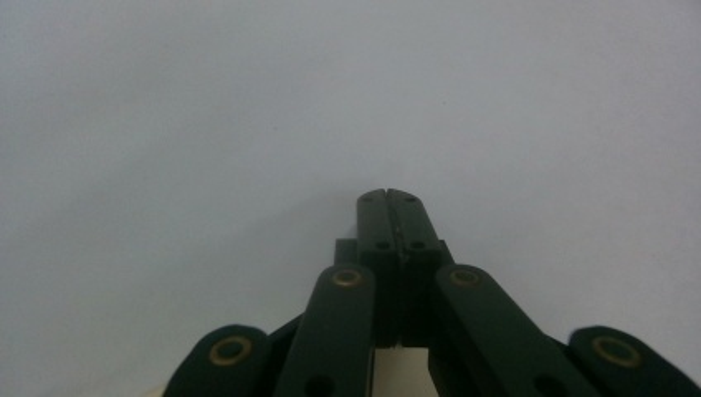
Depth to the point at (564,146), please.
Estimated at 5.4 inches.
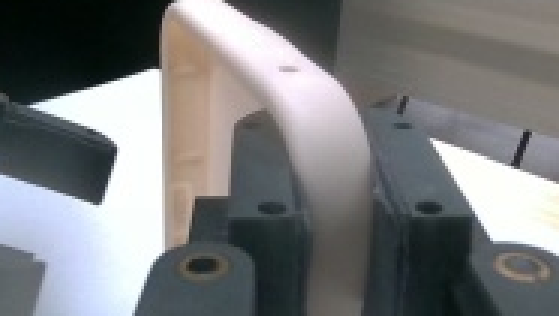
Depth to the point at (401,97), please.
Estimated at 70.3 inches.
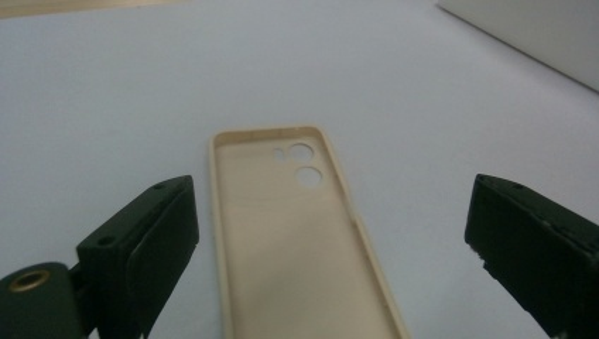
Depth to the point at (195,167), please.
Estimated at 7.8 inches.
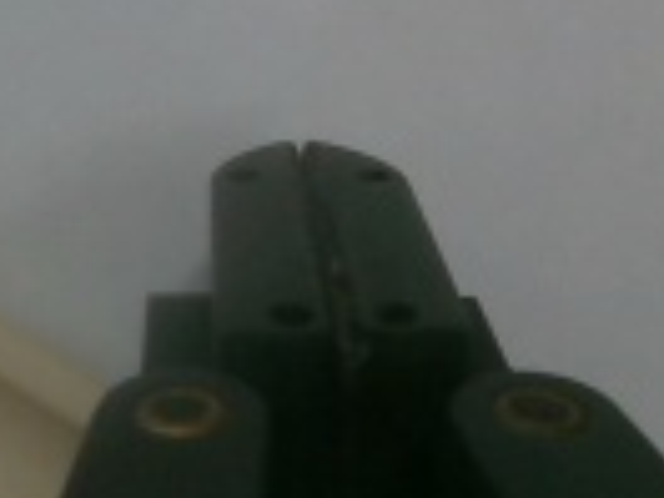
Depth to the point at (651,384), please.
Estimated at 5.0 inches.
